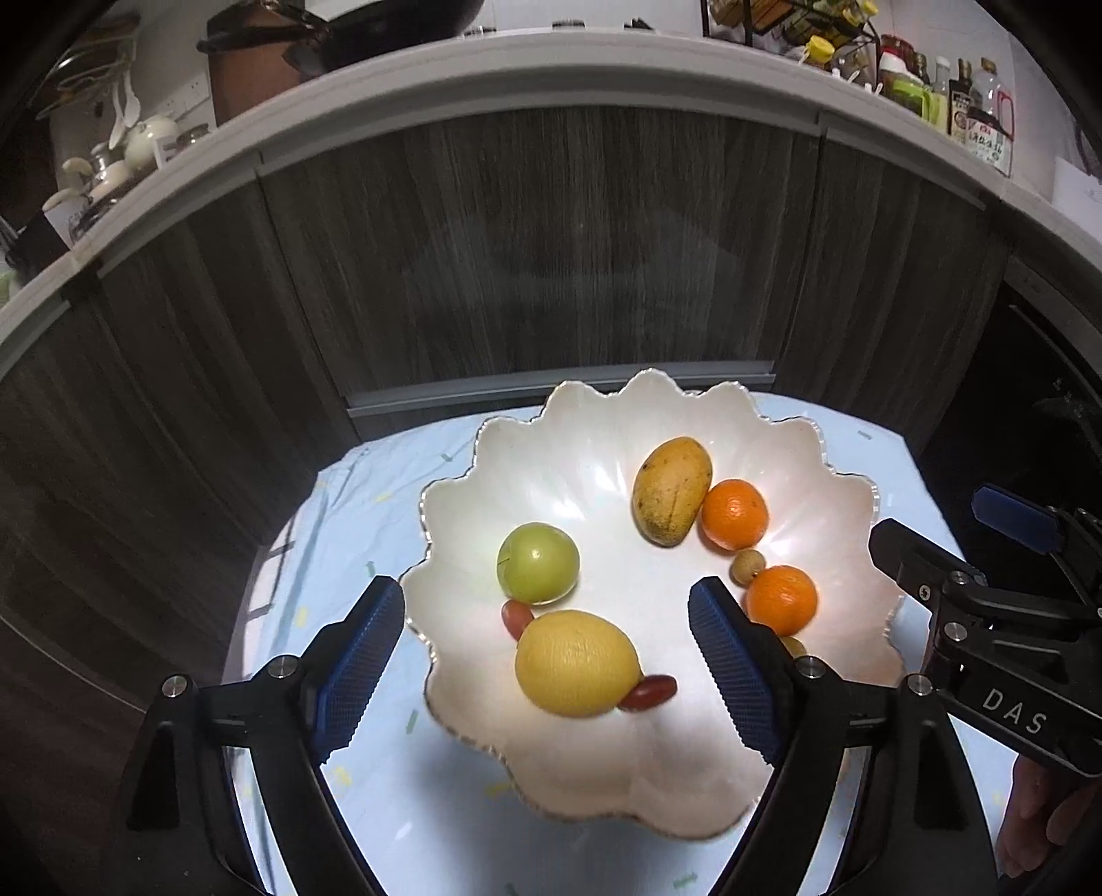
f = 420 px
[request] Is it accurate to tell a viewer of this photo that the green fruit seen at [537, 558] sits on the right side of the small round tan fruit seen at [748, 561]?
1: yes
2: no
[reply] 2
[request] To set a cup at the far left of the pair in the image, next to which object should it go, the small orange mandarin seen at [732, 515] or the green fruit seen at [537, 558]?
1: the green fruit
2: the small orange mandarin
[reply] 1
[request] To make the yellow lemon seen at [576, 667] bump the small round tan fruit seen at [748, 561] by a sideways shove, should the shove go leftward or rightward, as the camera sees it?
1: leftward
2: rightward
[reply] 2
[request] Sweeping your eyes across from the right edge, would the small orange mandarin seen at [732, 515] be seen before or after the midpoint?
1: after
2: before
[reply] 2
